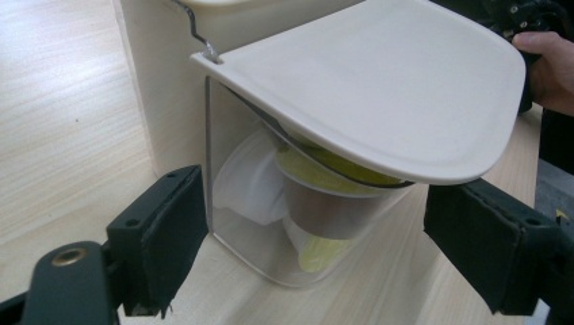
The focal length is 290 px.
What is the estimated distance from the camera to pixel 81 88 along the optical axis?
241mm

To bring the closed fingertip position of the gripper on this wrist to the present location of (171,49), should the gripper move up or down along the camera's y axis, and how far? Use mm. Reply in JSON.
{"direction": "up", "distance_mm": 47}

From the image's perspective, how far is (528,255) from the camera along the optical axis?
60 mm

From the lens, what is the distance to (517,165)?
1.002ft

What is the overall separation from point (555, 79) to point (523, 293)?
14.18 inches

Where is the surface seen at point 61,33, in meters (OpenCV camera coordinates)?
(-0.218, -0.125, 0.282)

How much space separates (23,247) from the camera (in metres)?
0.157

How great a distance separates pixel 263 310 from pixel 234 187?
0.074m

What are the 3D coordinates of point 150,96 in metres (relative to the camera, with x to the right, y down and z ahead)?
(-0.063, -0.030, 0.136)

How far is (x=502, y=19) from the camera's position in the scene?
0.316m

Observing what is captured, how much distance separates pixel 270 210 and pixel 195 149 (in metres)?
0.047

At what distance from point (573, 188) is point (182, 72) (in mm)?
1394

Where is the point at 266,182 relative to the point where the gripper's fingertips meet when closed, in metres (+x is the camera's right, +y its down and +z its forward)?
(-0.020, 0.003, 0.029)

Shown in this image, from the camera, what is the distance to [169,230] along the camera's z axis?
7.3 centimetres

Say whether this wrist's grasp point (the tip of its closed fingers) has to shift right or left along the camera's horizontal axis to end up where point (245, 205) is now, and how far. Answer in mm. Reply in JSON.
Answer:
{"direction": "left", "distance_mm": 31}

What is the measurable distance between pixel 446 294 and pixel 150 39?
0.222m

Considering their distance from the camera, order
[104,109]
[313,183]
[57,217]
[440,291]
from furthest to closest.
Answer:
[104,109] → [440,291] → [57,217] → [313,183]

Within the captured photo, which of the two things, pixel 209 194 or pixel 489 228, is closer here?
pixel 489 228

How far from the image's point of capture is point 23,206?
0.559ft

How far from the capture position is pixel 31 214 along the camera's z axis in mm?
169

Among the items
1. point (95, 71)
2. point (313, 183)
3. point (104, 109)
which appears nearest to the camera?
point (313, 183)

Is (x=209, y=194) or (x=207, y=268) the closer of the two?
(x=209, y=194)

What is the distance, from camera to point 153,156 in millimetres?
180

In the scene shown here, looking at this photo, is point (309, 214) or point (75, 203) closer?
point (309, 214)

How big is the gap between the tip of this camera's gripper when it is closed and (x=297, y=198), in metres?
0.011

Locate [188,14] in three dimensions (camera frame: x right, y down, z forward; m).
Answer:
(-0.029, -0.045, 0.088)
